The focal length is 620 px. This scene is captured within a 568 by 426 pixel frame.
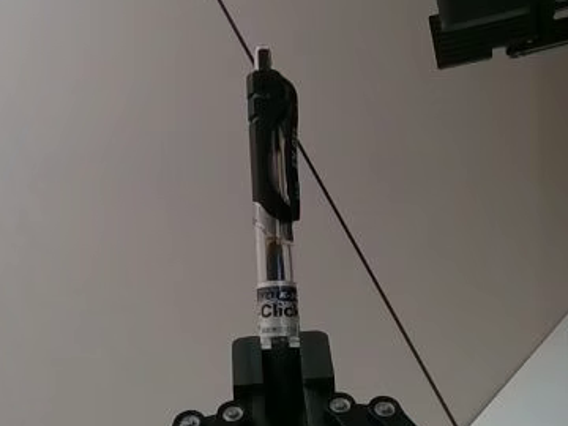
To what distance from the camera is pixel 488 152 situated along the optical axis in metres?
0.687

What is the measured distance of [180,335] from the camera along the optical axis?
0.493 m

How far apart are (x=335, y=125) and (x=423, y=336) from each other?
0.712 feet

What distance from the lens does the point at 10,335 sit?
1.418 ft

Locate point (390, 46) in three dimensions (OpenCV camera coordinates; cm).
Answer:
(11.1, -17.4, 64.1)

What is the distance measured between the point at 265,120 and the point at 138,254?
1.057ft

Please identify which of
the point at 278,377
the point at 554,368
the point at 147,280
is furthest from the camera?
the point at 554,368

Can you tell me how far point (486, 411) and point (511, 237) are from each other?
182mm

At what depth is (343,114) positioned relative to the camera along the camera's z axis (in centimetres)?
60.0

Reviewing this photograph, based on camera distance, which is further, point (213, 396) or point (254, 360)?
point (213, 396)

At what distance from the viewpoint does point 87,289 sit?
0.462 meters

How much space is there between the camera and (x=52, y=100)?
1.531 feet

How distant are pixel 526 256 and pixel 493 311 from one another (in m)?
0.080

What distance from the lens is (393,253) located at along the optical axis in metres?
0.606

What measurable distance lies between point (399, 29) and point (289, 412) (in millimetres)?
560

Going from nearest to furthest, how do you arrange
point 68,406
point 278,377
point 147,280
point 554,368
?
point 278,377 → point 68,406 → point 147,280 → point 554,368

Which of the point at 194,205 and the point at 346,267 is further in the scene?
the point at 346,267

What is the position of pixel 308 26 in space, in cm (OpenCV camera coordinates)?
(2.4, -18.3, 59.5)

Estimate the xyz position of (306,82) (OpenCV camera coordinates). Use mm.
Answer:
(21, -124, 585)

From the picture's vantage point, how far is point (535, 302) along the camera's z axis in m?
0.690

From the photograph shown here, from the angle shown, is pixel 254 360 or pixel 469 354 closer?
pixel 254 360

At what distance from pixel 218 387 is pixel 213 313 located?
0.187 ft

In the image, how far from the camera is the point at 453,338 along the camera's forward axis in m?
0.628
